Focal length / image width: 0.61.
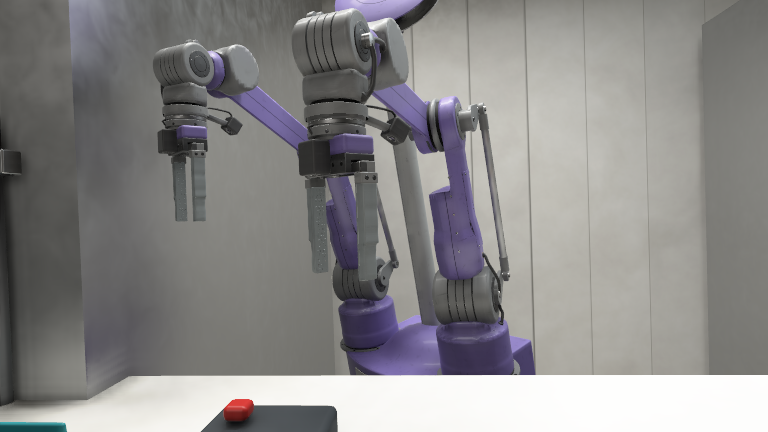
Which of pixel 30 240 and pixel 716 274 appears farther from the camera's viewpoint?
pixel 716 274

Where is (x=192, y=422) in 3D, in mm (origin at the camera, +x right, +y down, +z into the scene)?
(-244, 263, 601)

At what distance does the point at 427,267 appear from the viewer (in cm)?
109.8

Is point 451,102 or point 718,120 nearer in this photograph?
point 451,102

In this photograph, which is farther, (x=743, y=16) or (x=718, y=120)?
(x=718, y=120)

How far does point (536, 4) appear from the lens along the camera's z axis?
2.500 meters

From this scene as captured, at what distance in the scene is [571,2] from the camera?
97.79 inches

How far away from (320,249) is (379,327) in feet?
2.201

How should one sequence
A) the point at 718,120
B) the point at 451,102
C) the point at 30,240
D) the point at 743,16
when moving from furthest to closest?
1. the point at 718,120
2. the point at 743,16
3. the point at 451,102
4. the point at 30,240

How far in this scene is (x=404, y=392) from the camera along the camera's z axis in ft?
2.211

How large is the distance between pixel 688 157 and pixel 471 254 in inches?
83.94

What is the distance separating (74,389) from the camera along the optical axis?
2.253 feet

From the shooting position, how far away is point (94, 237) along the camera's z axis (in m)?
0.711

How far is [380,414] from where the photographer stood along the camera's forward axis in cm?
60.5

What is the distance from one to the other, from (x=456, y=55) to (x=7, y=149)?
7.274 feet

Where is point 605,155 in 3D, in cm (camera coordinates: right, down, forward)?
(116.6, -31.8, 248.5)

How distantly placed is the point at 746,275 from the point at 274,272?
2039mm

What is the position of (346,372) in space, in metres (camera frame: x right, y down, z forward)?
(-0.209, 0.874, 2.637)

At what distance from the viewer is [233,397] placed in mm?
677

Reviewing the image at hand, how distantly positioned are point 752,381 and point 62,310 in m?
0.995

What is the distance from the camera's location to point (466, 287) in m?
0.902

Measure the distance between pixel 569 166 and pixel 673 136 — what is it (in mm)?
544

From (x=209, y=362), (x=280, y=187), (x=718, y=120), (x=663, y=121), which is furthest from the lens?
(x=663, y=121)
